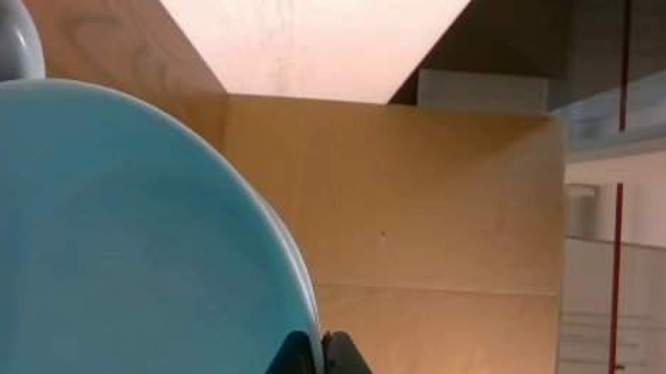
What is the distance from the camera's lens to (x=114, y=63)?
0.434 meters

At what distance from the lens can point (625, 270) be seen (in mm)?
3293

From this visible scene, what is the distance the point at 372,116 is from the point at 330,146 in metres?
0.117

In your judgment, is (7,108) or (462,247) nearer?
(7,108)

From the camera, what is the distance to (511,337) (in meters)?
1.082

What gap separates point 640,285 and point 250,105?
3.314m

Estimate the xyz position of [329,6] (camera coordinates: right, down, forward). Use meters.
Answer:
(-0.005, -0.217, 0.562)

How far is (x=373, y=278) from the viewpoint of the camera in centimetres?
105.8

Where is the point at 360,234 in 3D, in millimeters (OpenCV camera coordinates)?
(61, 107, 1055)

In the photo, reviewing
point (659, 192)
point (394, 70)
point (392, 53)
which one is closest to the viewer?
point (392, 53)

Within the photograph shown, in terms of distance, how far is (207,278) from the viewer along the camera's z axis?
12.1cm

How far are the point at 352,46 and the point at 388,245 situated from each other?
50.4 centimetres

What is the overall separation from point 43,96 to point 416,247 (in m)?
1.013

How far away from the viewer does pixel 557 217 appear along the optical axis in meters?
1.083

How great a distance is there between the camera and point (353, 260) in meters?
1.054

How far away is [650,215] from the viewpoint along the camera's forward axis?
3.051 meters

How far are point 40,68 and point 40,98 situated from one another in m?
0.063

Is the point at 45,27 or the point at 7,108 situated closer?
the point at 7,108

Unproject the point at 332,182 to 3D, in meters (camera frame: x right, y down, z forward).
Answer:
(-0.003, -0.009, 1.051)

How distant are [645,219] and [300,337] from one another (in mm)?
3623

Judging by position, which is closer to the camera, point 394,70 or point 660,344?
point 394,70

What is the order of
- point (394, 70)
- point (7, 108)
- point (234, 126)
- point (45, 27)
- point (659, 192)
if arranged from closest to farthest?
point (7, 108) → point (45, 27) → point (394, 70) → point (234, 126) → point (659, 192)

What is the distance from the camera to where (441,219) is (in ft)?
3.510
